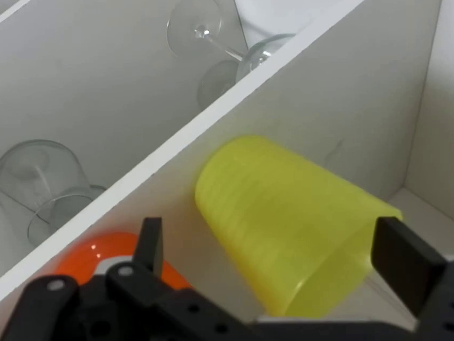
Looking at the yellow cup, how wide is it?
Answer: 6.7 cm
Camera-to-yellow cup range?
Answer: 17.5 cm
Length of the yellow cup?
Answer: 9.6 cm
